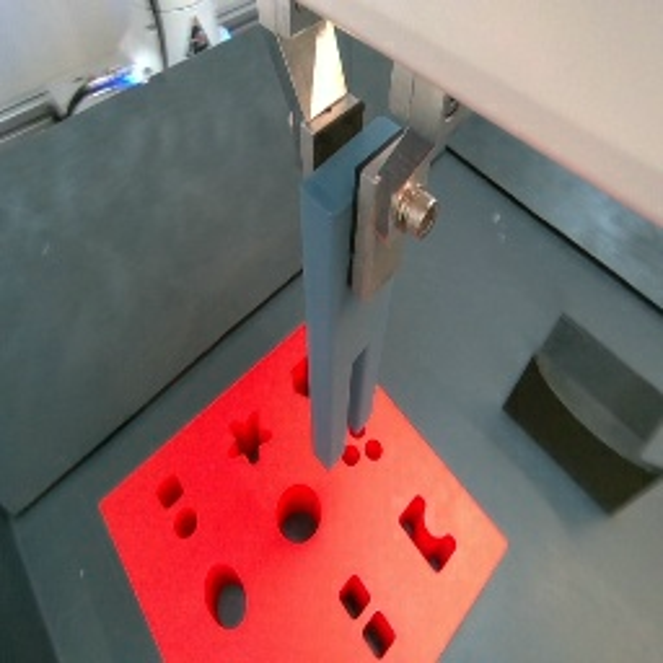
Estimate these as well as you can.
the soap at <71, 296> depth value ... can't see any soap
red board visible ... yes
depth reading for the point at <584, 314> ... 0.482m
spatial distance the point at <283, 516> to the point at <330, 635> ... 0.086m
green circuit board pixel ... green circuit board not found
